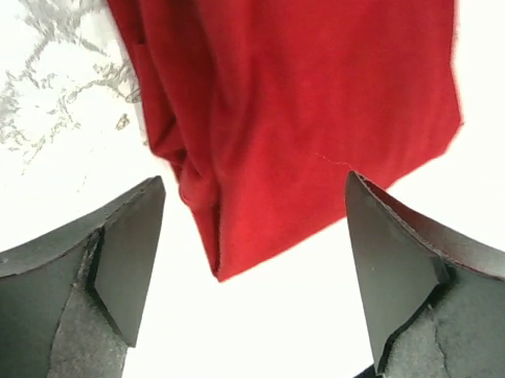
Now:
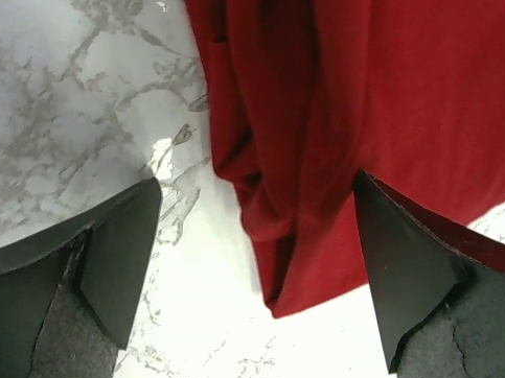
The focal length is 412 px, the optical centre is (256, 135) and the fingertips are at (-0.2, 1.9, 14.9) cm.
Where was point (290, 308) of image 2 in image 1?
[230, 271]
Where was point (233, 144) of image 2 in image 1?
[163, 127]
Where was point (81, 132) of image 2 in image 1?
[38, 121]
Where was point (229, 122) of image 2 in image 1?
[159, 109]
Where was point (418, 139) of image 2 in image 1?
[311, 112]
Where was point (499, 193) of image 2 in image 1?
[400, 161]
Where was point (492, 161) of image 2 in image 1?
[386, 132]
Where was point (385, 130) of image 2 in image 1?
[279, 106]
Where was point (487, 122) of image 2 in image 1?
[376, 100]
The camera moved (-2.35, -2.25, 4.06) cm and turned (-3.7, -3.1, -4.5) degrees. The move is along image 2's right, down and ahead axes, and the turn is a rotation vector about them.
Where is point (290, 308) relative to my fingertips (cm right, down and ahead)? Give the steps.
Same point in image 1: (230, 271)
Lens distortion: small
Corrected for the turn = (230, 271) rotated by (3.7, 3.1, 4.5) degrees = (243, 240)
Shift in y = 240 − 308 = -68 px
Pixels from centre = 240 − 135 = 105 px
Depth = (focal length × move down − pixels from centre × move ahead) ÷ shift = (412 × (-2.25) − 105 × 4.06) ÷ (-68) = (-927 − 426.3) ÷ (-68) = -1353.3 ÷ (-68) = 19.9 cm
Right of the camera = (x − centre x) × depth ÷ focal length = (290 − 256) × 19.9 ÷ 412 = 1.6 cm
Down from the camera = (y − centre y) × depth ÷ focal length = (308 − 135) × 19.9 ÷ 412 = 8.4 cm
Offset = (right, down, depth) − fingertips = (1.6, 8.4, 19.9) − (-0.2, 1.9, 14.9) = (1.8, 6.5, 5.0) cm
Would closing now pinch that exact spot? no
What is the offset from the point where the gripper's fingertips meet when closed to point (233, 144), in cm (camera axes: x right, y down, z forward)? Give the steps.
Same point in image 1: (163, 127)
Lens distortion: small
Corrected for the turn = (163, 127) rotated by (3.7, 3.1, 4.5) degrees = (188, 94)
Shift in y = 94 − 144 = -50 px
Pixels from centre = 94 − 135 = -41 px
Depth = (focal length × move down − pixels from centre × move ahead) ÷ shift = (412 × (-2.25) − (-41) × 4.06) ÷ (-50) = (-927 − (-166.46)) ÷ (-50) = -760.54 ÷ (-50) = 15.2 cm
Right of the camera = (x − centre x) × depth ÷ focal length = (233 − 256) × 15.2 ÷ 412 = -0.8 cm
Down from the camera = (y − centre y) × depth ÷ focal length = (144 − 135) × 15.2 ÷ 412 = 0.3 cm
Offset = (right, down, depth) − fingertips = (-0.8, 0.3, 15.2) − (-0.2, 1.9, 14.9) = (-0.6, -1.6, 0.3) cm
Would closing now pinch that exact spot? maybe
